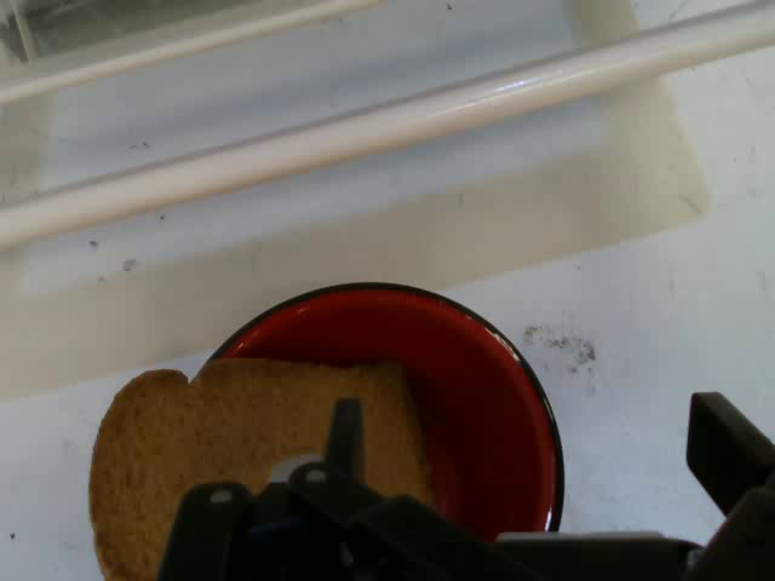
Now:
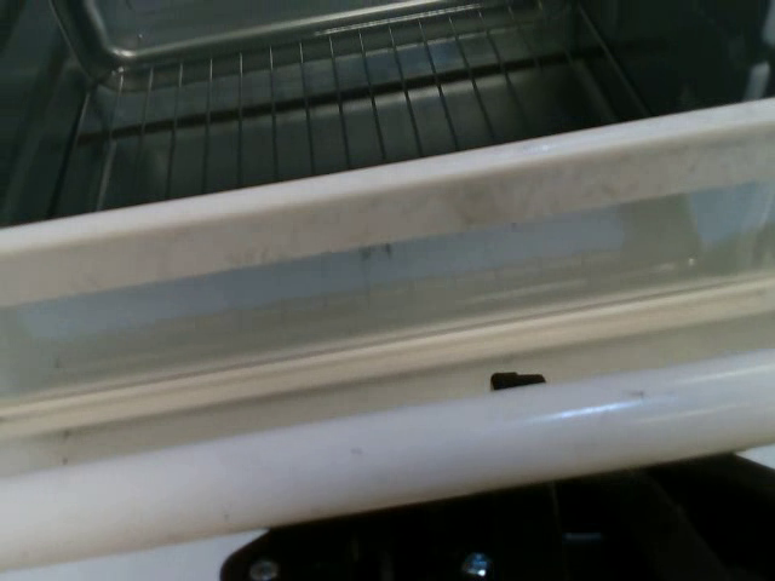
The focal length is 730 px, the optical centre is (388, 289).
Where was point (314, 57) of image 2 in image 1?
out of view
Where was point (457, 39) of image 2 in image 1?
out of view
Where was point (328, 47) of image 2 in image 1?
out of view
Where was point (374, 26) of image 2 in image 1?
out of view
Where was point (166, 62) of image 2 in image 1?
out of view
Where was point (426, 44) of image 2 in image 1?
out of view
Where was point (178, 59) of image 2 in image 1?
out of view
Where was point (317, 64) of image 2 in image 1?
out of view
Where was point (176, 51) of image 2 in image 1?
out of view
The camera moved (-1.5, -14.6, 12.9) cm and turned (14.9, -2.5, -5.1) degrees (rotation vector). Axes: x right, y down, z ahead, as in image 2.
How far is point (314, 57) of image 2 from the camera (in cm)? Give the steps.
Same point in image 1: out of view, so can't triangulate
Estimated depth ≈ 58.0 cm
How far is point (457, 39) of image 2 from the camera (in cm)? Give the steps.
Same point in image 1: out of view, so can't triangulate
Estimated depth ≈ 57.4 cm
